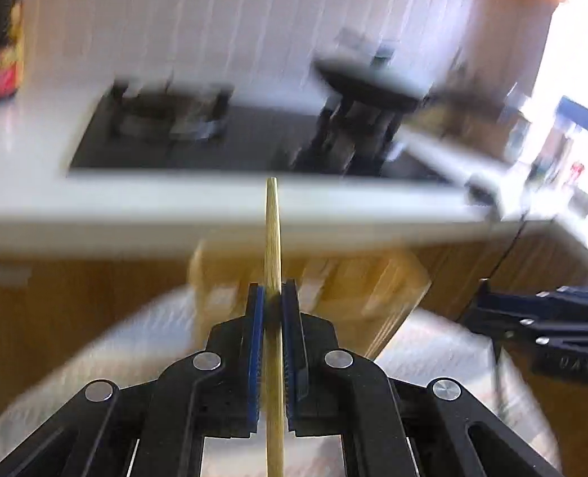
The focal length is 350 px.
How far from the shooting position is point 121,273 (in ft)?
1.237

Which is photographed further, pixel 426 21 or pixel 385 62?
pixel 426 21

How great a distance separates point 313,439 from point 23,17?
998 millimetres

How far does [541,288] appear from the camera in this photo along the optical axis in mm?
830

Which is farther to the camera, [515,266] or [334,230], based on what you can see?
[515,266]

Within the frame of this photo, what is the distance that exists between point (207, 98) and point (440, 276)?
0.594 m

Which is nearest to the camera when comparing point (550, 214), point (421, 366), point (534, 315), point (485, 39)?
point (534, 315)

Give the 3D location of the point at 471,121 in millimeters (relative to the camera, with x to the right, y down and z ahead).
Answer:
(623, -393, 1039)

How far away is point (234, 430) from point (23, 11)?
3.128 feet

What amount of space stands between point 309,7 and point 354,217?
0.685 m

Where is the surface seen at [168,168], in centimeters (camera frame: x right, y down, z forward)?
(-16.3, -8.9, 42.2)

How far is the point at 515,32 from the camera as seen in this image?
1.045 metres

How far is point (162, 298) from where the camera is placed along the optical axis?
1.272ft

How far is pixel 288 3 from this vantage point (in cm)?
75.8

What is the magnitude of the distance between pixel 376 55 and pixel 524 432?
75.1 centimetres

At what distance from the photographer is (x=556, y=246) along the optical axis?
77.9cm

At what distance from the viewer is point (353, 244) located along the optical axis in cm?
47.1

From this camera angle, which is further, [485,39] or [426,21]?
[485,39]

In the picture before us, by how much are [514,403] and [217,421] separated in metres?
0.473

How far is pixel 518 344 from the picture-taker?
0.537ft

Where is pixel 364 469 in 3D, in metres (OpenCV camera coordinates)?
(0.012, 0.040, 0.048)

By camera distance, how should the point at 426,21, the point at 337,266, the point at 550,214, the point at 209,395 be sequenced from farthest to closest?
the point at 426,21 → the point at 550,214 → the point at 337,266 → the point at 209,395

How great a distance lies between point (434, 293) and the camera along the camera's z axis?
72.3 centimetres
